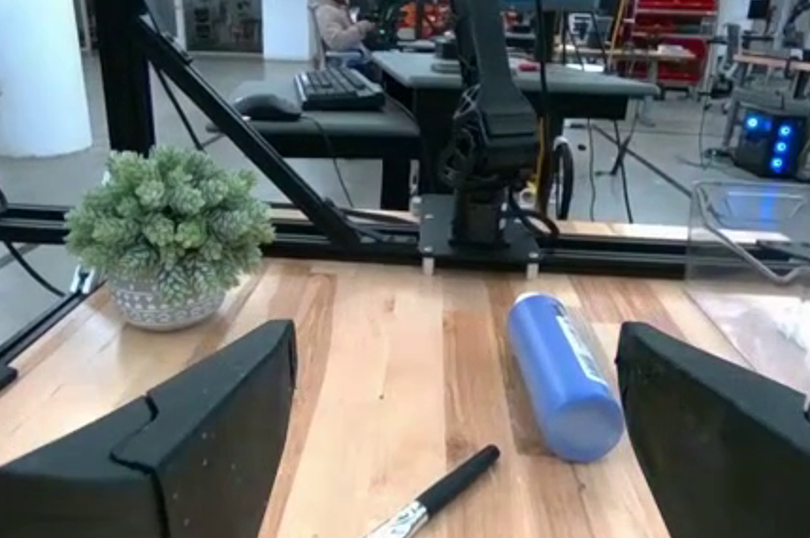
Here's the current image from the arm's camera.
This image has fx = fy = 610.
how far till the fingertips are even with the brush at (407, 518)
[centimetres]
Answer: approximately 14.9 cm
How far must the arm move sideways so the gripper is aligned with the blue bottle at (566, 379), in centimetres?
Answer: right 9.2 cm
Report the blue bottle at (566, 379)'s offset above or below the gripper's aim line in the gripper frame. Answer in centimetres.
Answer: down 15.3 cm
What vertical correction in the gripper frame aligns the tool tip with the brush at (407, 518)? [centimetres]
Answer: down 18.8 cm
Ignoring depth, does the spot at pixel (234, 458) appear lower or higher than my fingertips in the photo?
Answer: lower
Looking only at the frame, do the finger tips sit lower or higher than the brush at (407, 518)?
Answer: higher
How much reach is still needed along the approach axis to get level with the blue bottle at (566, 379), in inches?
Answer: approximately 8.8 in
